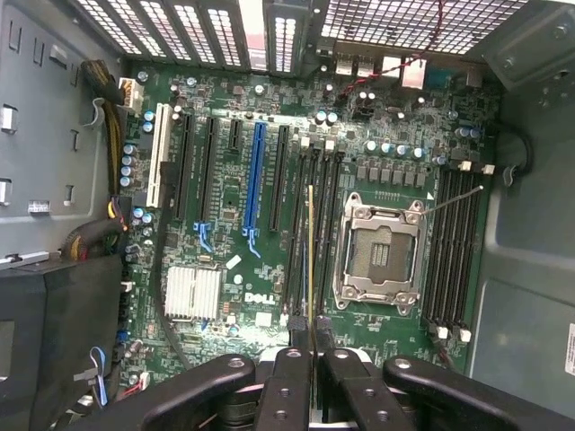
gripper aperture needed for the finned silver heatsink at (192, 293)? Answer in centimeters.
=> Approx. 4.5 centimeters
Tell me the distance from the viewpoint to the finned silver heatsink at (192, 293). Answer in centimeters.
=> Approx. 30.1 centimeters
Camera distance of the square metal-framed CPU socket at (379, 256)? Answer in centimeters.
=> Approx. 30.8 centimeters
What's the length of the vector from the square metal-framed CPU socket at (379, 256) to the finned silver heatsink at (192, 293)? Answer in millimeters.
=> Approx. 164 millimeters
